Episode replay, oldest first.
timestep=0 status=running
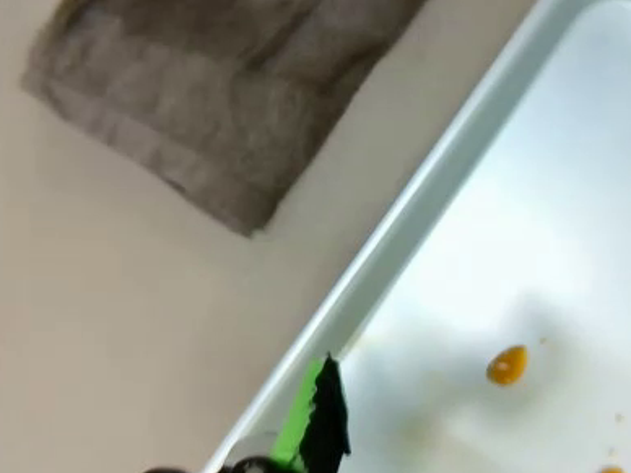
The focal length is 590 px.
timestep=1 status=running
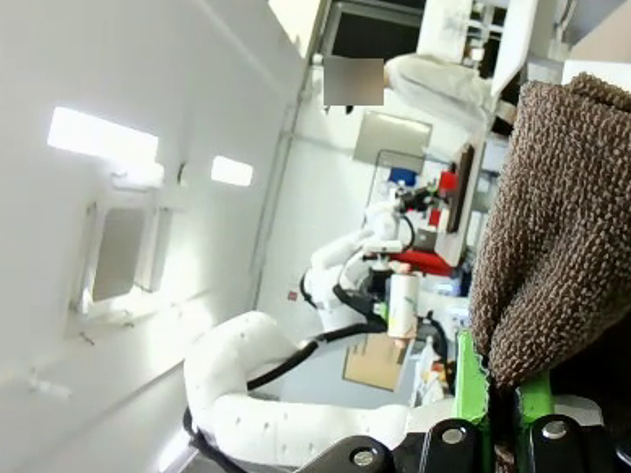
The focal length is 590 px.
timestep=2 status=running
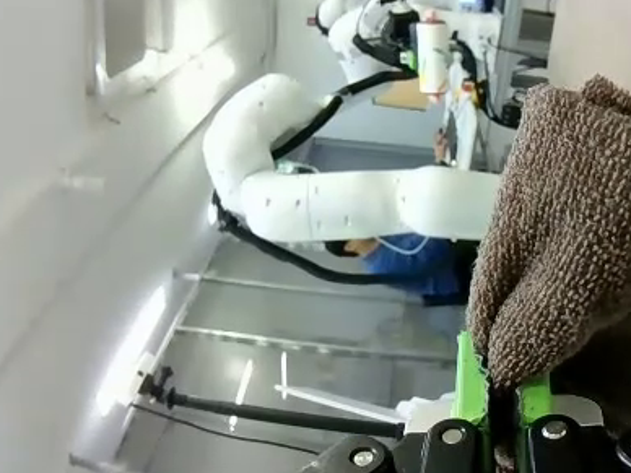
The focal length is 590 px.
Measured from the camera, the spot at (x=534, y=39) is 221 cm away.
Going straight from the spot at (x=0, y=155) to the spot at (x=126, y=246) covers 125 cm.
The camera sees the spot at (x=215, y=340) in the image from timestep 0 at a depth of 25 cm.
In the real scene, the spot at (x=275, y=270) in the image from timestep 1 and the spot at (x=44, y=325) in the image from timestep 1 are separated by 388 cm, point to point.
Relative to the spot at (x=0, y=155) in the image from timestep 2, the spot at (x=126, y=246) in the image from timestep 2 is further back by 119 cm.
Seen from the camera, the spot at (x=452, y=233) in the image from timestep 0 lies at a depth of 24 cm.
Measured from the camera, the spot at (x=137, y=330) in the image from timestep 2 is 347 cm away.
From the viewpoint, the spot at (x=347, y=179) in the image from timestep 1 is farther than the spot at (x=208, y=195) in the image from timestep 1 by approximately 193 cm.
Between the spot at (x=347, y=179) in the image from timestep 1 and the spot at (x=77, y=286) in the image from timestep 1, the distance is 397 cm.
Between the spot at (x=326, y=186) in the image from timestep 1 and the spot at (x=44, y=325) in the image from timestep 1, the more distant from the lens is the spot at (x=326, y=186) in the image from timestep 1.
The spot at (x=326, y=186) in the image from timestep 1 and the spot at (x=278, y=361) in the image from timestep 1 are 523 cm apart.
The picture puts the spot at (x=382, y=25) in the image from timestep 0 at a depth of 25 cm.
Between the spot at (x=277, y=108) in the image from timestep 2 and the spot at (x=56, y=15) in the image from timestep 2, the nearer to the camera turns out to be the spot at (x=277, y=108) in the image from timestep 2.
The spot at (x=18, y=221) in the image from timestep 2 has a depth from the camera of 221 cm.
